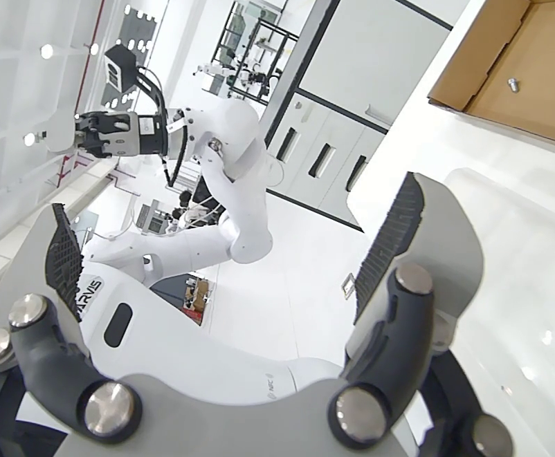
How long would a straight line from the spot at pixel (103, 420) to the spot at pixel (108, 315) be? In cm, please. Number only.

40.0

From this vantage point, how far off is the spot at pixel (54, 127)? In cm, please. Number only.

37.1

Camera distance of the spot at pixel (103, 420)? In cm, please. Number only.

5.6

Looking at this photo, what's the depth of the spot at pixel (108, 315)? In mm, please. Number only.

404

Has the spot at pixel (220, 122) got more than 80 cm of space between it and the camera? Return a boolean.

false

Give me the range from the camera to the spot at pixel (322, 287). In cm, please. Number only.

298.0

